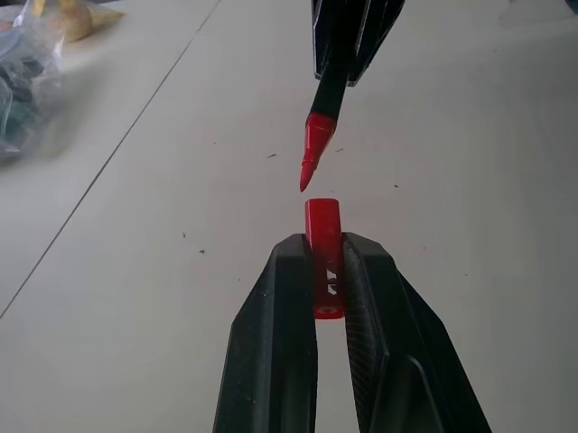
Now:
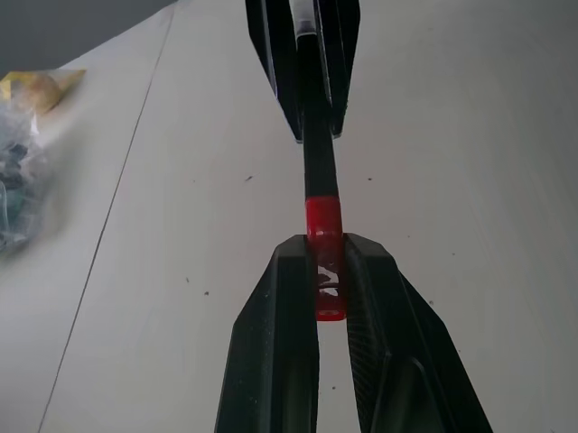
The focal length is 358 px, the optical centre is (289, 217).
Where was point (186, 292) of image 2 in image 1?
[178, 246]
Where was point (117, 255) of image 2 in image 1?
[113, 194]
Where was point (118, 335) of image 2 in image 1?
[94, 270]
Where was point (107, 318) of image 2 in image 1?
[85, 251]
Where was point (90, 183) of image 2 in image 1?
[102, 119]
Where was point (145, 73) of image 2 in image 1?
[186, 33]
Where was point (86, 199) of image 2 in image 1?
[93, 133]
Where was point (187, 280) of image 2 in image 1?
[181, 235]
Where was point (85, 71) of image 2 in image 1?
[123, 15]
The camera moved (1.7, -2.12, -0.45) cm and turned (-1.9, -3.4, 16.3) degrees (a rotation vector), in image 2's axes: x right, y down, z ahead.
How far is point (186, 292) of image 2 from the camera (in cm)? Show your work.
Same point in image 1: (178, 246)
Lens distortion: small
Without the rotation = (178, 246) rotated by (1.9, 3.4, -16.3) degrees = (212, 260)
Parallax in y = 260 - 292 = -32 px
Pixels from centre = 260 - 217 = 43 px
Depth = (focal length * move down - pixels from centre * move ahead) / parallax = (358 * (-2.12) - 43 * (-0.45)) / (-32) = (-758.96 - (-19.35)) / (-32) = -739.61 / (-32) = 23.1 cm
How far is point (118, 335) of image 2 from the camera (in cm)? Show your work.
Same point in image 1: (94, 270)
Lens distortion: small
Without the rotation = (94, 270) rotated by (1.9, 3.4, -16.3) degrees = (142, 305)
Parallax in y = 305 - 335 = -30 px
Pixels from centre = 305 - 217 = 88 px
Depth = (focal length * move down - pixels from centre * move ahead) / parallax = (358 * (-2.12) - 88 * (-0.45)) / (-30) = (-758.96 - (-39.6)) / (-30) = -719.36 / (-30) = 24.0 cm
